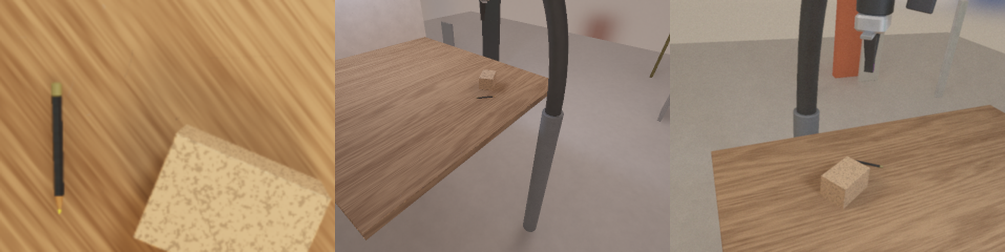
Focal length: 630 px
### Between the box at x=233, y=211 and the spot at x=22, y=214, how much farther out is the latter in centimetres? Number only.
8.1

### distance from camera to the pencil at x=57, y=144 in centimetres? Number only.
43.7

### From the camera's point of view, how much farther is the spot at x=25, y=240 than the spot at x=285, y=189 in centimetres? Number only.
8.8

